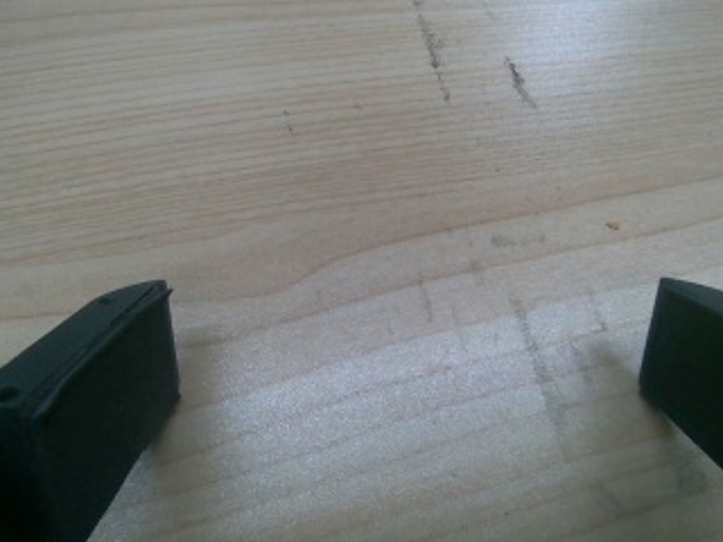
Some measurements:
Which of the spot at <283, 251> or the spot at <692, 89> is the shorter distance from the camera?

the spot at <283, 251>

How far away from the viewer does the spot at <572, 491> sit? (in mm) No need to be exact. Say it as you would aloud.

eighty-nine millimetres

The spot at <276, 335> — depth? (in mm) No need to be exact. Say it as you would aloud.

one hundred two millimetres

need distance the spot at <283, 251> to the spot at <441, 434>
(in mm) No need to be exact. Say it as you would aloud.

fifty-two millimetres

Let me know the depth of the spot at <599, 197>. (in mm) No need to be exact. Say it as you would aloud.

one hundred eighteen millimetres

